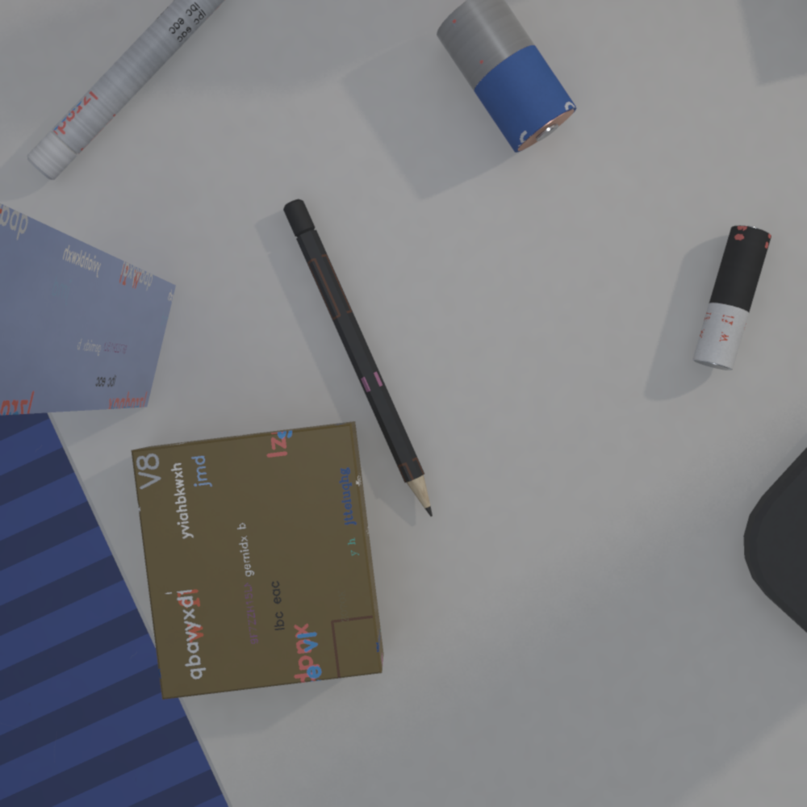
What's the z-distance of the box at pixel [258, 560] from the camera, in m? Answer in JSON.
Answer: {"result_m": 0.341}
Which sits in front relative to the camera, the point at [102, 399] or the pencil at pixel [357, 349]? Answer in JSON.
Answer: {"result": "point at [102, 399]"}
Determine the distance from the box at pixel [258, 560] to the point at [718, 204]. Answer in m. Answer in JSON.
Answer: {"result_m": 0.208}
